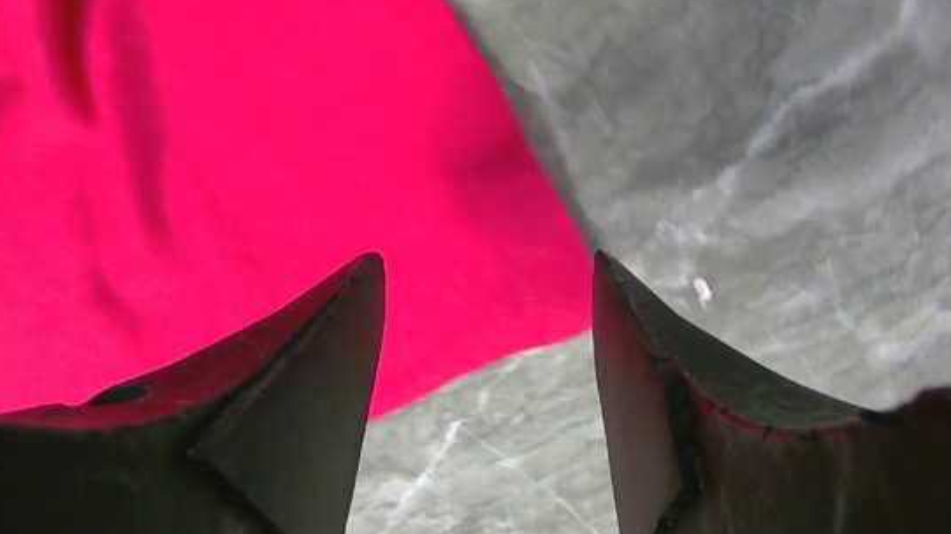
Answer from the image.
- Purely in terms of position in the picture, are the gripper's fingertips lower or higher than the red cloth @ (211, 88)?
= lower
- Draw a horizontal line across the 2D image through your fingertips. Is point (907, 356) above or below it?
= below
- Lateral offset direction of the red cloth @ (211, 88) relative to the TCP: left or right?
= left
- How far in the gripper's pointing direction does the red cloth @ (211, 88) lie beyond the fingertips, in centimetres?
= 4.4
